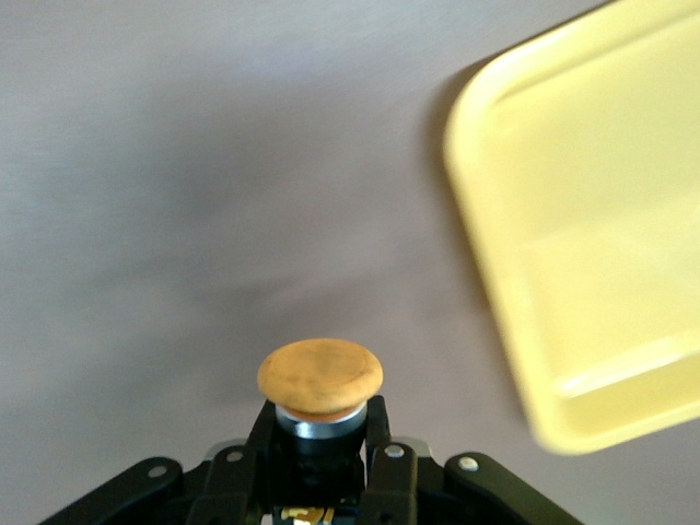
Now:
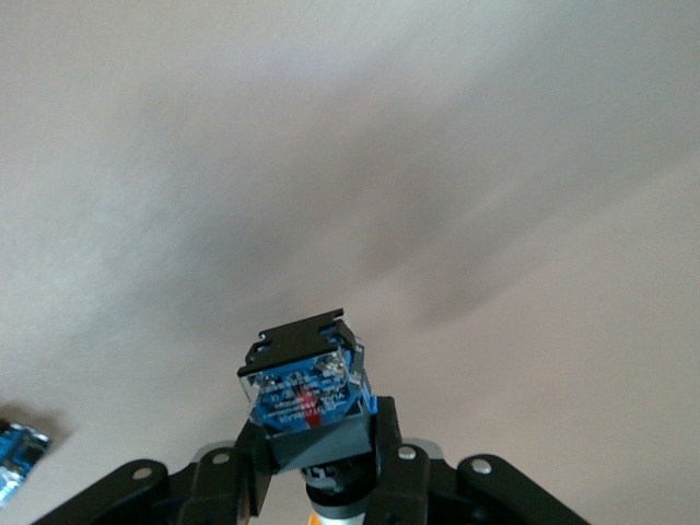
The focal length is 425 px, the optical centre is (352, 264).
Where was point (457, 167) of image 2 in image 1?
[116, 276]
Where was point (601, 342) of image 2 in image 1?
hidden
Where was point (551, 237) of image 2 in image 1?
[203, 345]
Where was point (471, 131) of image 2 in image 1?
[127, 252]
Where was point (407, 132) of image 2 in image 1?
[69, 240]
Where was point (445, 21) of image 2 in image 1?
[99, 166]
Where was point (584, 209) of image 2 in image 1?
[229, 330]
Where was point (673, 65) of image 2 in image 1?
[291, 243]
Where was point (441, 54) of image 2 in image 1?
[96, 189]
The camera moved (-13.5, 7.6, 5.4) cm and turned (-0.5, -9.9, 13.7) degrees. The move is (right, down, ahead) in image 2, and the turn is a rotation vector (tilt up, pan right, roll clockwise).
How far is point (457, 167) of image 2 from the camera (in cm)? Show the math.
Match in image 1: (116, 276)
Lens distortion: small
Corrected for the turn = (116, 276) rotated by (0.5, 9.9, -13.7) degrees = (212, 315)
Parallax in x = 212 - 457 = -245 px
Pixels from centre = 212 - 352 = -140 px
Depth = (focal length · move right - pixels from centre · move ahead) / parallax = (425 · (-13.5) - (-140) · 5.4) / (-245) = (-5737.5 - (-756)) / (-245) = -4981.5 / (-245) = 20.3 cm
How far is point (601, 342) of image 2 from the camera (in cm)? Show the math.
Match in image 1: hidden, so can't triangulate
Depth ≈ 24.7 cm
